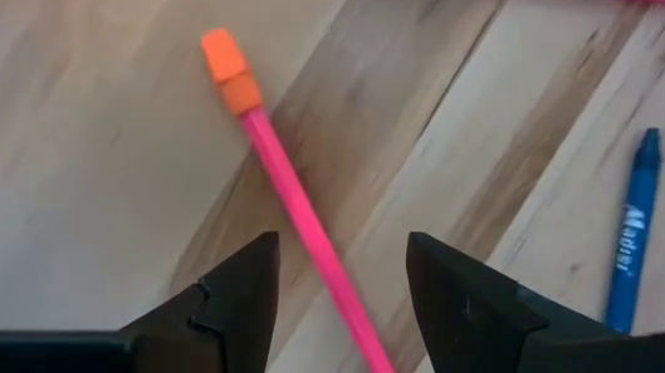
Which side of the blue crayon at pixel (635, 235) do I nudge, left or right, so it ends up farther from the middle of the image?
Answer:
left
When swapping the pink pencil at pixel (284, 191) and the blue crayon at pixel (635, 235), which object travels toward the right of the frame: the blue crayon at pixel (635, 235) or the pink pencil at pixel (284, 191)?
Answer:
the pink pencil
